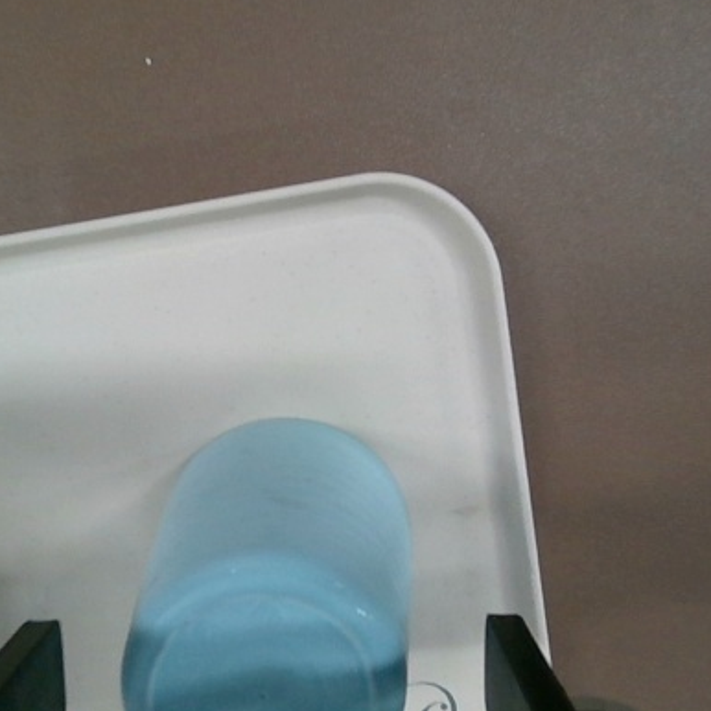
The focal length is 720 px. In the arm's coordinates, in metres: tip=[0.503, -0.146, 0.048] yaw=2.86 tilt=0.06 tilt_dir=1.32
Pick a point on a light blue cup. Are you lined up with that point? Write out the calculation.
Light blue cup: at (269, 612)
Where the gripper would land: (277, 631)
Error right in the image ≈ 0.001 m
Error up in the image ≈ 0.023 m
Image right, in the arm's axes = (cos(yaw), sin(yaw)) = (cos(2.86), sin(2.86)) = (-0.961, 0.278)
Image up, in the arm's axes = (-sin(yaw), cos(yaw)) = (-0.278, -0.961)
Move = error right × image right + error up × image up = 0.001 × (-0.961, 0.278) + 0.023 × (-0.278, -0.961) = (-0.007, -0.022) m
Goal = tip + move = (0.503, -0.146) + (-0.007, -0.022) = (0.496, -0.168) m
Length of the move = √((-0.007)² + (-0.022)²) = 0.023 m
Lined up (within 0.02 m)? 0.023 ≥ 0.02, so no
